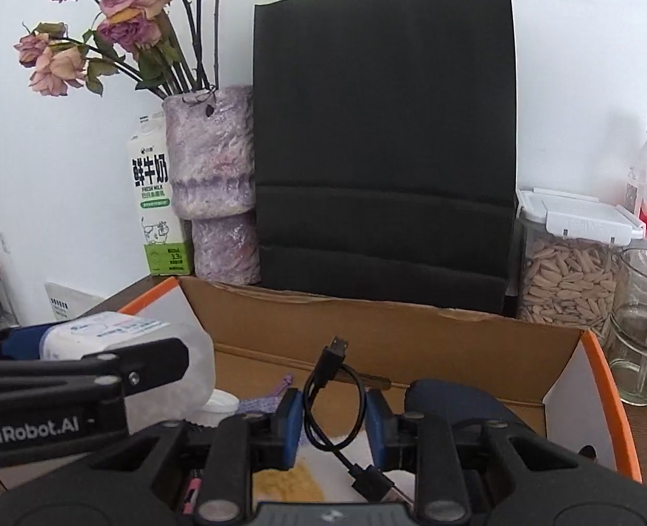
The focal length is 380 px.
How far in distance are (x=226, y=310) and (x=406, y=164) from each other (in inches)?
7.76

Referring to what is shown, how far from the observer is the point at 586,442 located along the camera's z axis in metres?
0.152

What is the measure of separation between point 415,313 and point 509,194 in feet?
0.416

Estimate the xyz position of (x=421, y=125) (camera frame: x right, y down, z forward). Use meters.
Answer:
(0.081, -0.117, 0.301)

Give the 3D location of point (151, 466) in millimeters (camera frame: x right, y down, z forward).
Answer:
(-35, 39, 63)

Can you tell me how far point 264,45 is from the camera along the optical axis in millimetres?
344

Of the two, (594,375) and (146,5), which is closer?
(594,375)

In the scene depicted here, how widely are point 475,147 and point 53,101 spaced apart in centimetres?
92.7

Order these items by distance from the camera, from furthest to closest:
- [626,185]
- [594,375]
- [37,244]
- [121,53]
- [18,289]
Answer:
[18,289] → [37,244] → [121,53] → [626,185] → [594,375]

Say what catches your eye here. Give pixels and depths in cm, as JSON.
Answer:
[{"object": "cardboard box", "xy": [384, 342], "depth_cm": 27.0}]

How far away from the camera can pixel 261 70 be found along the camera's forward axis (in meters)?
0.353

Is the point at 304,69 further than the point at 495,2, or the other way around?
the point at 304,69

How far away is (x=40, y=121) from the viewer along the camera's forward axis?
747mm

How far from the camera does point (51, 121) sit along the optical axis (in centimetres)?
72.4

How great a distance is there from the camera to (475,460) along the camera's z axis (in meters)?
0.079

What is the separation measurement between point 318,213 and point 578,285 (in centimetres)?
25.3

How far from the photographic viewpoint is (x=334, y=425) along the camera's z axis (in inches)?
9.70

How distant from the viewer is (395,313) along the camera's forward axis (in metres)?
0.259
